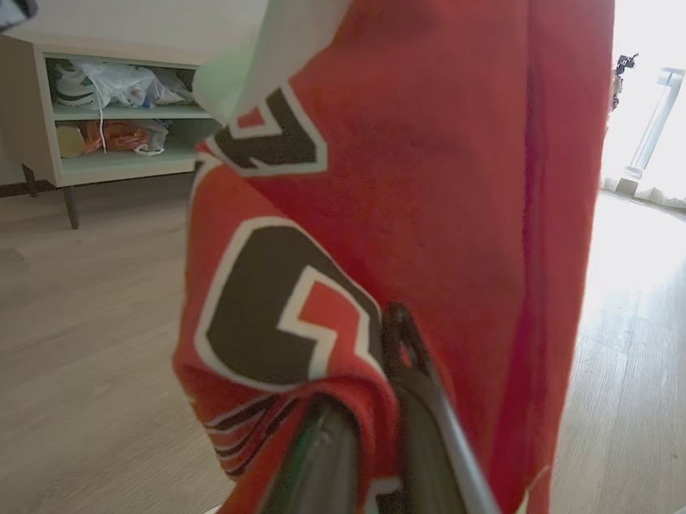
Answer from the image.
nearer the camera, the surface at (28, 139) or the surface at (48, 434): The surface at (48, 434).
Distance (the surface at (150, 488), the surface at (53, 153)): 1.1 m.
the surface at (679, 56) depth: 3.0 m.
foreground pick, the surface at (150, 488) vs the surface at (53, 153): The surface at (150, 488).
